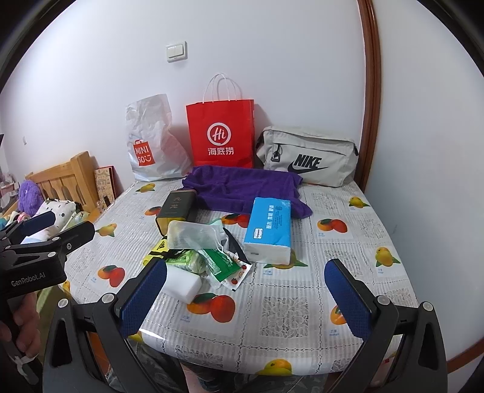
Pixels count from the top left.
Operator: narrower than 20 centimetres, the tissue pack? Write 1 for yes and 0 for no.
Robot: 1
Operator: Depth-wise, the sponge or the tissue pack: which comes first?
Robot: sponge
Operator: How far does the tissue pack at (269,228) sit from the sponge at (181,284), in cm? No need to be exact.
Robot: 20
